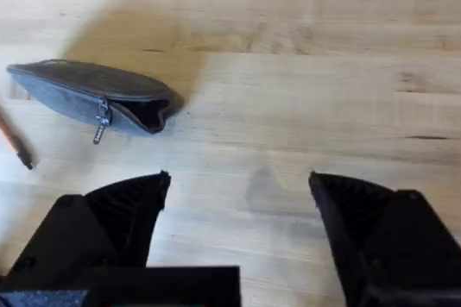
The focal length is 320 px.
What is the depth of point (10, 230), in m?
0.52
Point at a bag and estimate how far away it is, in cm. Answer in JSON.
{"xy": [112, 98], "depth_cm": 40.4}
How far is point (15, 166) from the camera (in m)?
0.52
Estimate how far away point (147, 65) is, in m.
0.49
